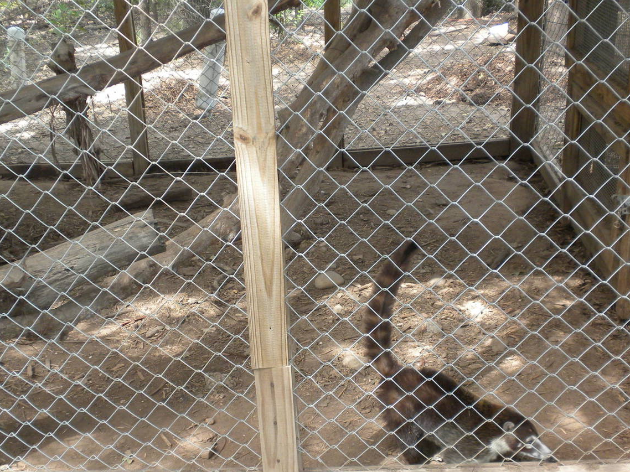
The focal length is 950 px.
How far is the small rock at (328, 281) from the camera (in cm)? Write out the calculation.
Opposite edges: (313, 283), (343, 277)
Physical size ≈ 12.1 cm
Size in the image = √((343 - 313)² + (283 - 277)²) = 31 px
Depth = focal length × physical size / size in the image = 950 × 12.1 / 31 = 370.8 cm
